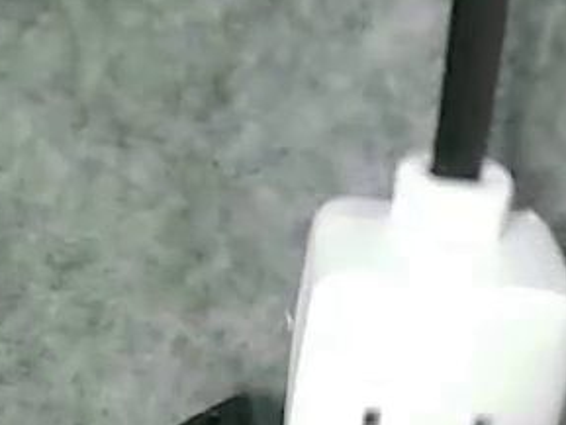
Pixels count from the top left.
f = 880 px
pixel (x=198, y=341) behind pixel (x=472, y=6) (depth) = 29 millimeters
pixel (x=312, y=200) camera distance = 113 millimeters
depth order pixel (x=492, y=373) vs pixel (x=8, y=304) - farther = Pixel (x=8, y=304)
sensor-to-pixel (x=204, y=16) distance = 106 millimeters
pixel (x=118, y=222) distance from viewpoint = 115 millimeters
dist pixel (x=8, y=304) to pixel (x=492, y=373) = 65 millimeters
